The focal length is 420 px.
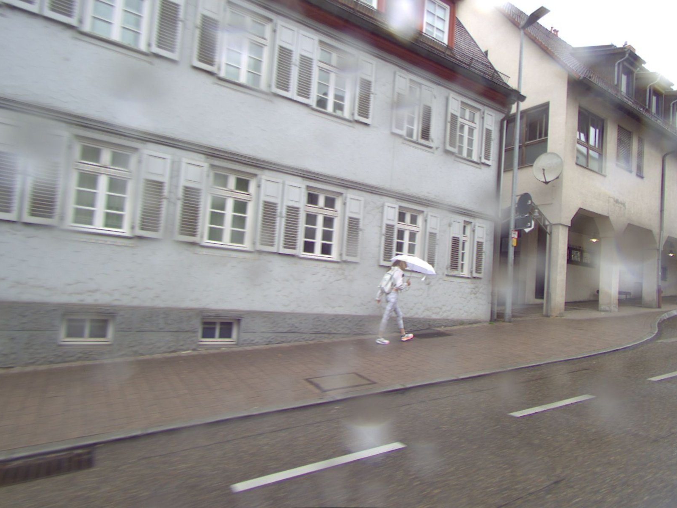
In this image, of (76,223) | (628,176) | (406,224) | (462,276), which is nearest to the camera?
(76,223)

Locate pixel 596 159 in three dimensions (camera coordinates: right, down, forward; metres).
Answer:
(9.30, -3.28, 14.97)

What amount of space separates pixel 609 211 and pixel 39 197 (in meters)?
16.7

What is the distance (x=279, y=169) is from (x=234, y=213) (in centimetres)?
121

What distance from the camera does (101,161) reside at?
663 cm

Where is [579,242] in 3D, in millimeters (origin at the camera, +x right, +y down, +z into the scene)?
(11356, -498, 19569)

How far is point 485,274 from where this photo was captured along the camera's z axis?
11.3 m

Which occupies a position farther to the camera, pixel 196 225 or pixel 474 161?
pixel 474 161

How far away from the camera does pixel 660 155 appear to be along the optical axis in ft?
56.4

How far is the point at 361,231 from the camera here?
359 inches

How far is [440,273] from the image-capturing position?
34.1 feet

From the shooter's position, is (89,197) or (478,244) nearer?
(89,197)

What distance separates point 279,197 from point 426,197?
3.88m

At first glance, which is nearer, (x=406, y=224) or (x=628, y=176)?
(x=406, y=224)

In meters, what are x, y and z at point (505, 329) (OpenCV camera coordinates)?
(3.89, 1.69, 9.67)

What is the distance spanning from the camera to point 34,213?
6059 millimetres

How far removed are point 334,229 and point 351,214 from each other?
0.47 metres

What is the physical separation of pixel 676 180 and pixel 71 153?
2285 cm

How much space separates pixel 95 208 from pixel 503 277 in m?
9.56

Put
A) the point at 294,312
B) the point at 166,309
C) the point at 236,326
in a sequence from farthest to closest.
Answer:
the point at 294,312 → the point at 236,326 → the point at 166,309

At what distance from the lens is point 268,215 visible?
796cm

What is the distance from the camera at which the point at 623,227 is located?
700 inches

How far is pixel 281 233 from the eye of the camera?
8.11 metres
